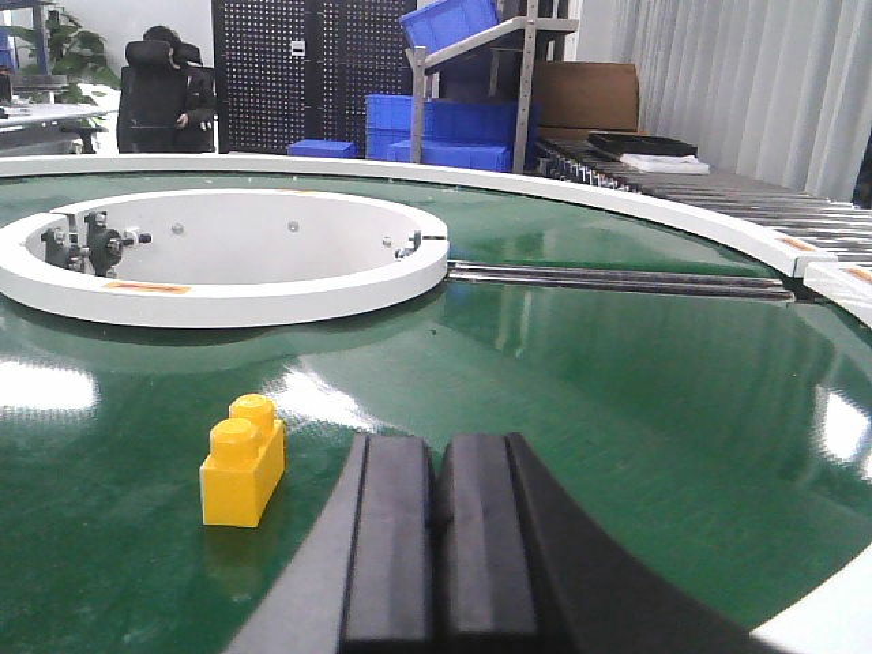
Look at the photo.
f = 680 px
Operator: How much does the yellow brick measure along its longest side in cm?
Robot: 7.9 cm
